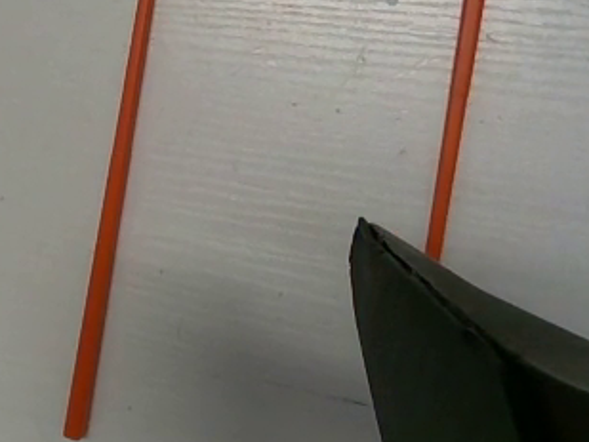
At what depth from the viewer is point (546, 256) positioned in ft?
0.77

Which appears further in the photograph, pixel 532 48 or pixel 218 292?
pixel 218 292

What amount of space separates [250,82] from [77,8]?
0.219 feet

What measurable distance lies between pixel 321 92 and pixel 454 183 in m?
0.05

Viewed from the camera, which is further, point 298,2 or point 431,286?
point 298,2

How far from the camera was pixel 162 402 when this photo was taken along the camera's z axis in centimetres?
26.0

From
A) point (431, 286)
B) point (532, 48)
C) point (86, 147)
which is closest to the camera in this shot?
point (431, 286)

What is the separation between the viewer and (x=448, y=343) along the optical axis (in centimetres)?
10.1

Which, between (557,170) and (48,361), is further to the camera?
(48,361)

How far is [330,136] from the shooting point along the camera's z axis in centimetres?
24.0

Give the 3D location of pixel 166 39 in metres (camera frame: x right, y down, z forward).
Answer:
(-0.042, -0.061, 0.243)

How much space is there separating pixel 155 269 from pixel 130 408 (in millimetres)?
51

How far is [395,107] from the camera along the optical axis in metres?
0.24

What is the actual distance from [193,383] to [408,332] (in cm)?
15.4

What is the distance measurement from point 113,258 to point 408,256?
15.1cm

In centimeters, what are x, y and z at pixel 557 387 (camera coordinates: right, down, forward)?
(2.5, 1.6, 7.6)

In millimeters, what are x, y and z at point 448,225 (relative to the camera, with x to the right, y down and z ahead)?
(46, 1, 238)

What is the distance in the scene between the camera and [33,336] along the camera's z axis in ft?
0.86

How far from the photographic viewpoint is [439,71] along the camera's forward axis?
23.3 cm

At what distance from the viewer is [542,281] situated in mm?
237

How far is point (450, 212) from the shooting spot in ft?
0.78

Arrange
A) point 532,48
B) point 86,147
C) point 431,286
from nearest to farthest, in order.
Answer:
point 431,286 → point 532,48 → point 86,147

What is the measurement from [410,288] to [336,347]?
0.14 metres
